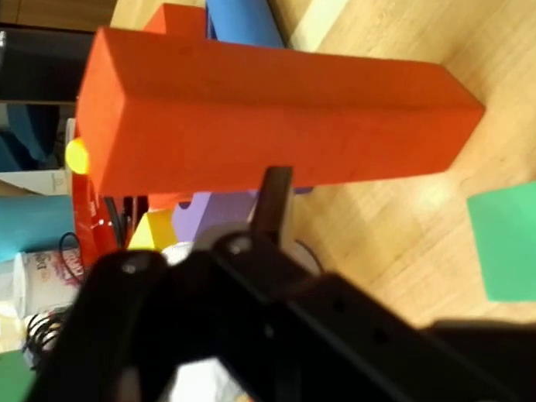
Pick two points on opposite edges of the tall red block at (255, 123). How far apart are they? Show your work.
Physical size ≈ 14.9 cm
Opposite edges: (77, 109), (466, 140)
Apparent size = √((466 − 77)² + (140 − 109)²) = 390 px
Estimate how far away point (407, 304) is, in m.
0.277
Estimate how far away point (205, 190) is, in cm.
17.8
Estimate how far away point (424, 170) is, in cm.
24.2
